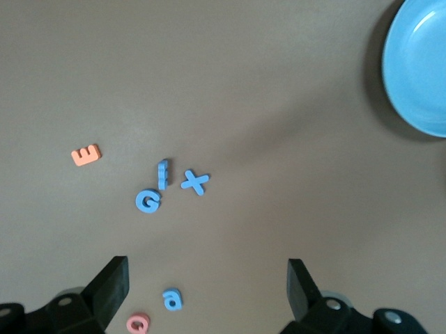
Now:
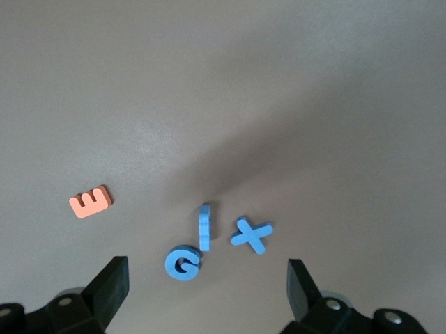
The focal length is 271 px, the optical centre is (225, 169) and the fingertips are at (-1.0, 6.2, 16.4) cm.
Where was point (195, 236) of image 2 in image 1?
[156, 180]
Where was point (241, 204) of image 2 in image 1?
[189, 160]
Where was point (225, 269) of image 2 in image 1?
[177, 206]
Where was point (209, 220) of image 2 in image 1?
[166, 170]
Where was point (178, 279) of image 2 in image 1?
[144, 211]
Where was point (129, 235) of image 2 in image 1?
[111, 179]
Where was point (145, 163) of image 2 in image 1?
[125, 130]
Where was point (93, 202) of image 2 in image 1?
[87, 154]
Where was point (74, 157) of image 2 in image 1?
[75, 123]
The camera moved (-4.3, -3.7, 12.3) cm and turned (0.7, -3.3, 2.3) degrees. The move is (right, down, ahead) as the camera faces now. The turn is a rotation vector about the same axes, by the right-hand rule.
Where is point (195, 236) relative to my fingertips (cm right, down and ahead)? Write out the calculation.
Match in image 1: (156, 180)
Lens distortion: small
Without the rotation = (156, 180) rotated by (-0.7, 3.3, -2.3) degrees = (173, 186)
Shift in y = 186 - 236 = -50 px
Pixels from centre = 186 - 169 = 17 px
Depth = (focal length · move down - pixels from centre · move ahead) / shift = (271 · (-3.7) - 17 · 12.3) / (-50) = (-1002.7 - 209.1) / (-50) = -1211.8 / (-50) = 24.2 cm
Right of the camera = (x - centre x) · depth / focal length = (195 - 225) · 24.2 / 271 = -2.7 cm
Down from the camera = (y - centre y) · depth / focal length = (236 - 169) · 24.2 / 271 = 6.0 cm
Offset = (right, down, depth) - fingertips = (-2.7, 6.0, 24.2) - (-1.0, 6.2, 16.4) = (-1.7, -0.2, 7.8) cm
Is that point where the fingertips would close? no
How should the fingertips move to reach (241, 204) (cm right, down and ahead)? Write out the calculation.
Match in image 1: (189, 160)
Lens distortion: small
Without the rotation = (189, 160) rotated by (-0.7, 3.3, -2.3) degrees = (205, 164)
Shift in y = 164 - 204 = -40 px
Pixels from centre = 164 - 169 = -5 px
Depth = (focal length · move down - pixels from centre · move ahead) / shift = (271 · (-3.7) - (-5) · 12.3) / (-40) = (-1002.7 - (-61.5)) / (-40) = -941.2 / (-40) = 23.5 cm
Right of the camera = (x - centre x) · depth / focal length = (241 - 225) · 23.5 / 271 = 1.4 cm
Down from the camera = (y - centre y) · depth / focal length = (204 - 169) · 23.5 / 271 = 3.0 cm
Offset = (right, down, depth) - fingertips = (1.4, 3.0, 23.5) - (-1.0, 6.2, 16.4) = (2.4, -3.2, 7.1) cm
Is that point where the fingertips would close? no
